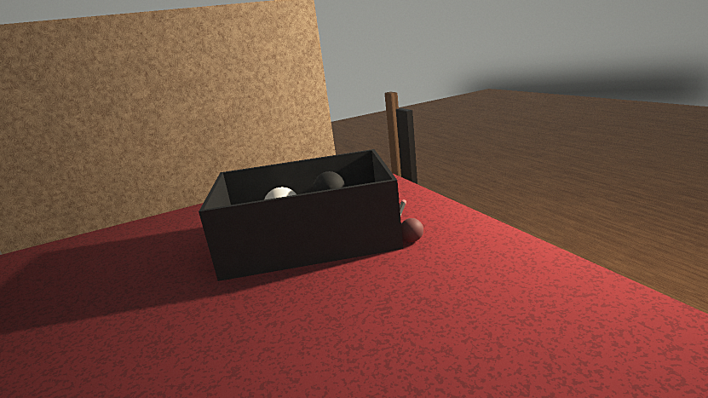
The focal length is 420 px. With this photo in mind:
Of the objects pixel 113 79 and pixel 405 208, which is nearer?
pixel 405 208

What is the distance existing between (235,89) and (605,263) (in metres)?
1.68

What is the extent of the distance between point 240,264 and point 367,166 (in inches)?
12.47

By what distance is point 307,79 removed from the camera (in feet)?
4.27

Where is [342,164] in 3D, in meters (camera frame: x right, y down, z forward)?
(-0.023, -0.067, 0.830)

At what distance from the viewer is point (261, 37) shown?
121.1cm

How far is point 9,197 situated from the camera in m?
1.06

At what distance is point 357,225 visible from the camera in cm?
66.6

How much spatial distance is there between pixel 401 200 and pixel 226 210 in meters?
0.37

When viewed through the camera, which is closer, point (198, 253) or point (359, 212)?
point (359, 212)

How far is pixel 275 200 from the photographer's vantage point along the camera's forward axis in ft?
2.08

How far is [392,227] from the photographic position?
675 millimetres

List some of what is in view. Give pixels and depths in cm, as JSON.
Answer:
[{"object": "ball", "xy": [411, 229], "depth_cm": 68.8}]

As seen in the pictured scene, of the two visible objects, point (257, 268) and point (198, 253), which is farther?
point (198, 253)

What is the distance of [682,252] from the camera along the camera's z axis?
1.85 meters

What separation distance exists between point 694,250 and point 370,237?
1.90 meters

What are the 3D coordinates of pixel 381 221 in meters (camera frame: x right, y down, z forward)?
(0.043, 0.035, 0.669)

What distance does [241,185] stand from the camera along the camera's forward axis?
81.7cm
